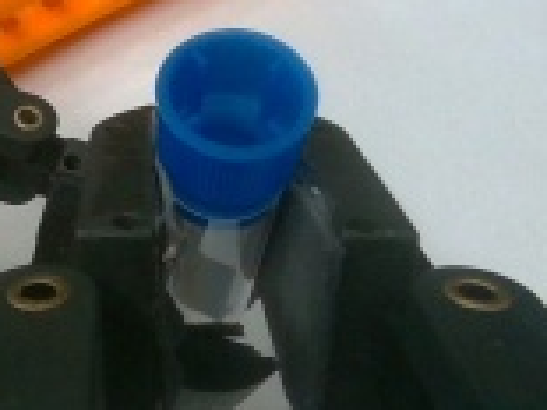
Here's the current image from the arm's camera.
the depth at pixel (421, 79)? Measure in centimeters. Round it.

approximately 32 cm

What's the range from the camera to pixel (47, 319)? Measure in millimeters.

approximately 62 mm

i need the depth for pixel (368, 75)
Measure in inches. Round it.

approximately 13 in

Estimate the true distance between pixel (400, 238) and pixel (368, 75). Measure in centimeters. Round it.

approximately 25 cm

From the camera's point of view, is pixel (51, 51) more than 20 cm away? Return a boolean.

true

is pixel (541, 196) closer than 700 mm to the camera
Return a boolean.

true

